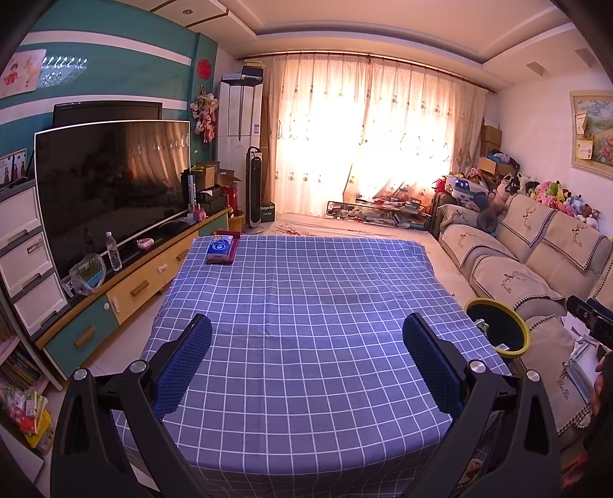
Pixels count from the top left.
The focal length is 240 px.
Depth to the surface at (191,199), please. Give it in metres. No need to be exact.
1.94m
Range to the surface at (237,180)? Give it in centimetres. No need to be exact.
246cm
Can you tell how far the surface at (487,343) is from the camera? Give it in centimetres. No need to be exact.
34cm
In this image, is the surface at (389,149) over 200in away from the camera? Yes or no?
no
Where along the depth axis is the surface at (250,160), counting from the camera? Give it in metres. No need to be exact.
2.39m
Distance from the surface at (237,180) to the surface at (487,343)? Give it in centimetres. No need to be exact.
258cm
